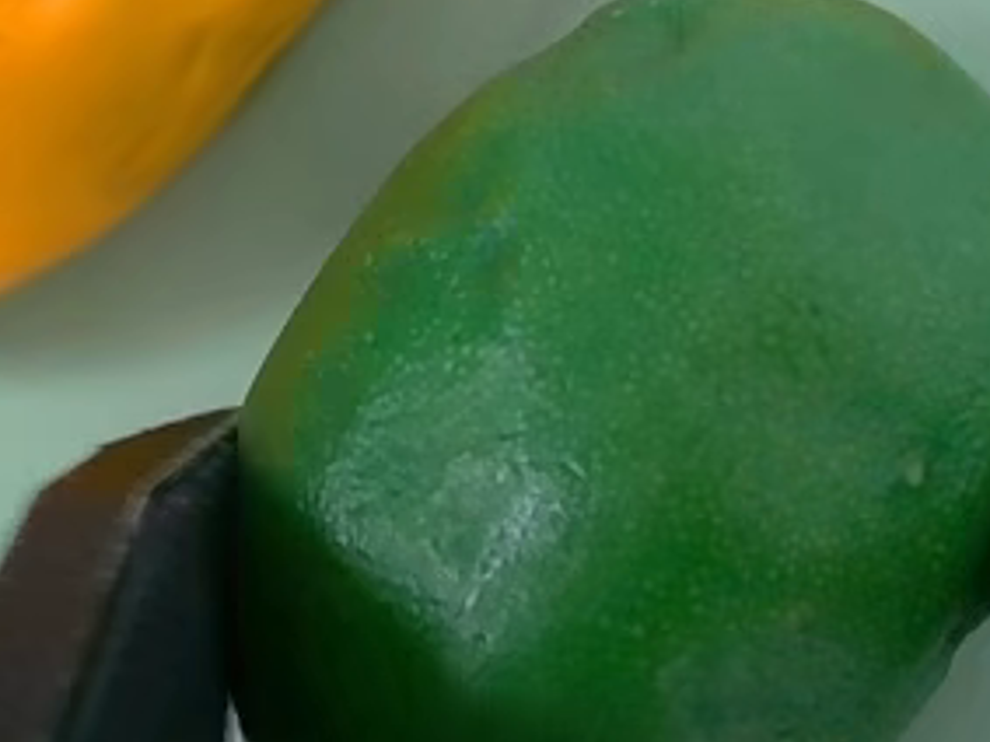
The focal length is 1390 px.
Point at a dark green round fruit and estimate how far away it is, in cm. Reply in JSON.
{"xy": [662, 421], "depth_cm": 7.6}
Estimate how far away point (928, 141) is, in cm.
8.5
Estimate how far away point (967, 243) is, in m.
0.082
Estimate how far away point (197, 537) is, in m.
0.080
